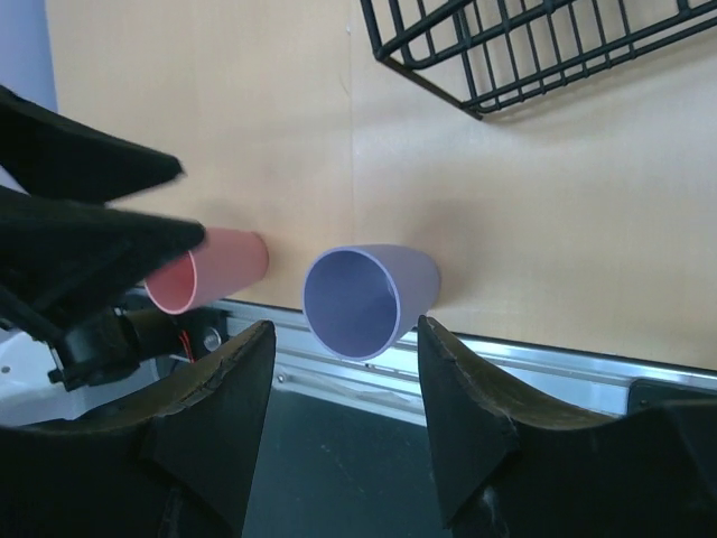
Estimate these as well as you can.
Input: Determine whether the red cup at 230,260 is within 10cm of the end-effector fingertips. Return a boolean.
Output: false
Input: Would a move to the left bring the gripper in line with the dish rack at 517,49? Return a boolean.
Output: false
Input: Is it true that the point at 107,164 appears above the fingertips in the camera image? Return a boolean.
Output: true
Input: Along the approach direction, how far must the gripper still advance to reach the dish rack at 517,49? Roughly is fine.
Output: approx. 24cm
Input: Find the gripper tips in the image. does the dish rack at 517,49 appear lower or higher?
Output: higher
